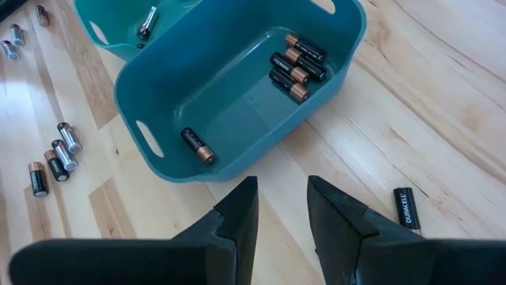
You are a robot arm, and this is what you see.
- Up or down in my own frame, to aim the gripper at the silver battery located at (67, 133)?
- down
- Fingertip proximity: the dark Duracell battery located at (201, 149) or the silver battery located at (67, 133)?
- the dark Duracell battery
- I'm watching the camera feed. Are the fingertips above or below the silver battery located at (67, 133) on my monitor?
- below
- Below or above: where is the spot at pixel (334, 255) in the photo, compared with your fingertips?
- below
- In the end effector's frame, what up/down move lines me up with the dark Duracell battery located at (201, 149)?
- 41 mm down
